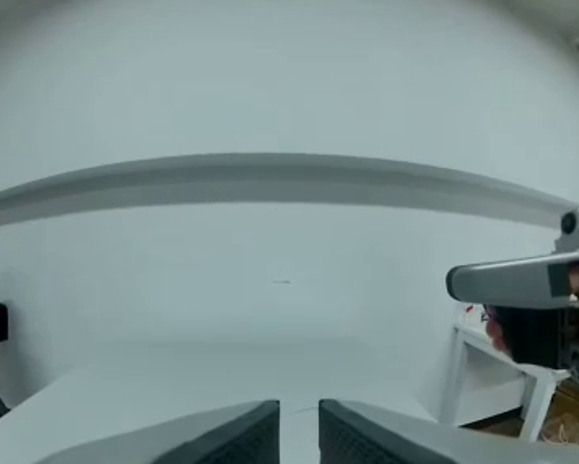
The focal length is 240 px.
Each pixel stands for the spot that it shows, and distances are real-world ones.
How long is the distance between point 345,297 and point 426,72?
111.8 centimetres

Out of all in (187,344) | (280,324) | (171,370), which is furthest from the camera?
(280,324)

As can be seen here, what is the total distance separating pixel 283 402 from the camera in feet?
1.619

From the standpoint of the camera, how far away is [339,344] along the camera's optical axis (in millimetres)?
880

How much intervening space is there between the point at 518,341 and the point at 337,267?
3.027ft

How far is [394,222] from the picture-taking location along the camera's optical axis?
3.551ft

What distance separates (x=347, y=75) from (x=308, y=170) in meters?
0.438

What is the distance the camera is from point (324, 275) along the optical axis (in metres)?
1.051

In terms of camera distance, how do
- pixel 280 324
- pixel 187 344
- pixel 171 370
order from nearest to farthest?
pixel 171 370 → pixel 187 344 → pixel 280 324

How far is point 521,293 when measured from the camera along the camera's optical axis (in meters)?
0.107

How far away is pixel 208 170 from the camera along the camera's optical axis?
43.00 inches

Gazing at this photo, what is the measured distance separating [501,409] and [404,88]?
197.7 centimetres

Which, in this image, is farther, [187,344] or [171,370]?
[187,344]

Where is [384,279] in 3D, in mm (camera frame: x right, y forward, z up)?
(433, 1054, -205)

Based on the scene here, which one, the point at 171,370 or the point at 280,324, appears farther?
the point at 280,324

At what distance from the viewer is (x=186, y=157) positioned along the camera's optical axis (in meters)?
0.950

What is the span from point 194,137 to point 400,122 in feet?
2.707

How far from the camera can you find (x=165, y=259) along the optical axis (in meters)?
1.048

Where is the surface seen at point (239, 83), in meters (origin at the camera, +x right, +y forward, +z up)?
(-0.201, 0.963, 0.609)

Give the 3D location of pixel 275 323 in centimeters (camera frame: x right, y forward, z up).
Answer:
(-6.4, 102.0, -39.6)

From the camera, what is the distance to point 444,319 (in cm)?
103.8

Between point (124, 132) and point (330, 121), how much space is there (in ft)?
2.777
